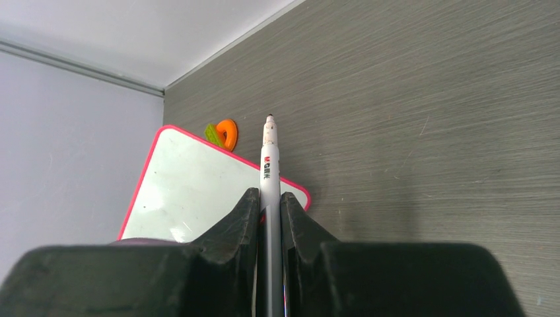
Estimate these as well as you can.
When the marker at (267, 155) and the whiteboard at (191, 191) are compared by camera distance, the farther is the whiteboard.
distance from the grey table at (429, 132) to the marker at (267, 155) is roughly 32 cm
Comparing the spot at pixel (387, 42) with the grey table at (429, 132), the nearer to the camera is the grey table at (429, 132).
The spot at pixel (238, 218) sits 10 cm from the camera.
